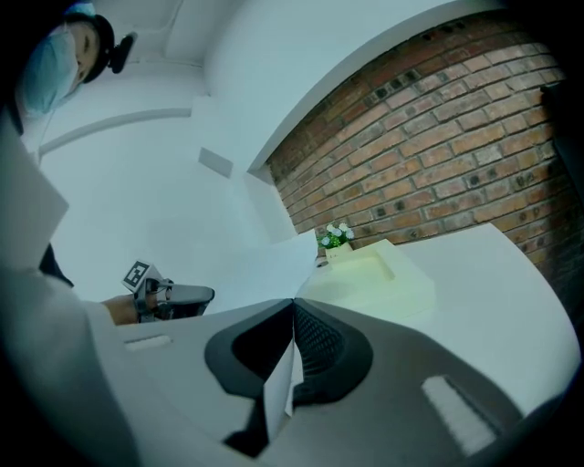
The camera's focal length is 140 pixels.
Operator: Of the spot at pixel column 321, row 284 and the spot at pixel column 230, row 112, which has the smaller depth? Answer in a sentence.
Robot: Between the spot at pixel column 321, row 284 and the spot at pixel column 230, row 112, the one that comes first in depth is the spot at pixel column 321, row 284.
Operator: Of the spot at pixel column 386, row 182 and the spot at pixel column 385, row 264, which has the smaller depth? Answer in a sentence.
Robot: Between the spot at pixel column 386, row 182 and the spot at pixel column 385, row 264, the one that comes first in depth is the spot at pixel column 385, row 264.
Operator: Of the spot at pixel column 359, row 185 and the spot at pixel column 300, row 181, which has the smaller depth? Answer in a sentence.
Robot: Between the spot at pixel column 359, row 185 and the spot at pixel column 300, row 181, the one that comes first in depth is the spot at pixel column 359, row 185.
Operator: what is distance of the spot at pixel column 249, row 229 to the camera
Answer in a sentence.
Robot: Relative to the camera, the spot at pixel column 249, row 229 sits at a depth of 71.6 cm.
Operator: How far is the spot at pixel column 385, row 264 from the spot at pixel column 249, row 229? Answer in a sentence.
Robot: distance from the spot at pixel column 385, row 264 to the spot at pixel column 249, row 229 is roughly 63.0 cm
